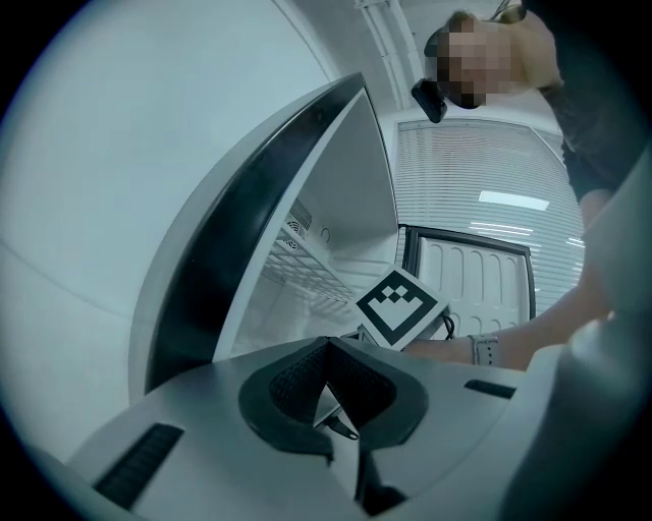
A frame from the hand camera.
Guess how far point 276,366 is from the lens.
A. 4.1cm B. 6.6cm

B

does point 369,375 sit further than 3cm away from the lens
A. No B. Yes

B

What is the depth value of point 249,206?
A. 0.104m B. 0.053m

B

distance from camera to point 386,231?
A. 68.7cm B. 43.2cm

B

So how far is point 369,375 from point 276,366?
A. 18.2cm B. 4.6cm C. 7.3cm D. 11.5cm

B

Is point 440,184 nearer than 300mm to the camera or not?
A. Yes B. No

B

